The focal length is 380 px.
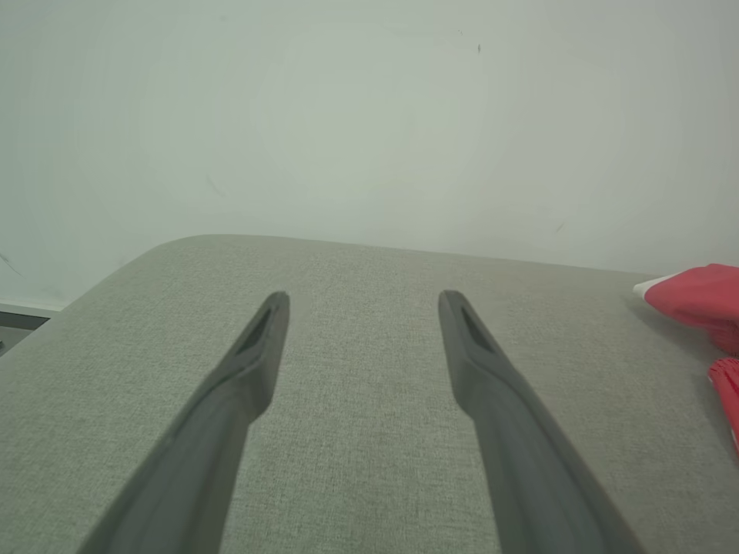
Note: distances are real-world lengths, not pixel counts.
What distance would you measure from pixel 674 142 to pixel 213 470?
28.87 inches

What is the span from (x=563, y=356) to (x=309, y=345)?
200 mm

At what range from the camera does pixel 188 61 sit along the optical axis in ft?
1.800

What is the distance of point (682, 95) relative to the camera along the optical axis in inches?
20.99

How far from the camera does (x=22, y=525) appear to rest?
16.7cm

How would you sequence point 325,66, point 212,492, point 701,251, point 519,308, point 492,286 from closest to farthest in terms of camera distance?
point 212,492 < point 519,308 < point 492,286 < point 325,66 < point 701,251

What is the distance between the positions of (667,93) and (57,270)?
1.089 metres

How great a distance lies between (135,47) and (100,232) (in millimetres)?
325

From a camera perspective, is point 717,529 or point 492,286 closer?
point 717,529

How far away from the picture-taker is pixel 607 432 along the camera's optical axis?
0.768ft

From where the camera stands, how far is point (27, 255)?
702 millimetres

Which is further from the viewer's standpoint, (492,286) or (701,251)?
(701,251)

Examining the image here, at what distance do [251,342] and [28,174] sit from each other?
2.682 ft

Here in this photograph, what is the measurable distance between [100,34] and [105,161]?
190 millimetres

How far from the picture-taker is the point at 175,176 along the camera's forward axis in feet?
2.031

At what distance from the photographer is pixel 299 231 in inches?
25.57

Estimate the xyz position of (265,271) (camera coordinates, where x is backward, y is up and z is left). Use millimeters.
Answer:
(-395, 5, 111)

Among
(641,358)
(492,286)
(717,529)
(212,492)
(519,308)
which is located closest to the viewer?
(212,492)

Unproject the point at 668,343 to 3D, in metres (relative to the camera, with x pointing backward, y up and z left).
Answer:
(-0.321, -0.058, -0.261)

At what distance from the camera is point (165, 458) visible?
0.058 metres

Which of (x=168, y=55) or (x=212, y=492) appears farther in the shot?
(x=168, y=55)

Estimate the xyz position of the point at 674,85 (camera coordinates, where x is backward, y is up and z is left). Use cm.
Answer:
(-52.9, 27.1, -43.2)

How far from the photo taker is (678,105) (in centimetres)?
54.0
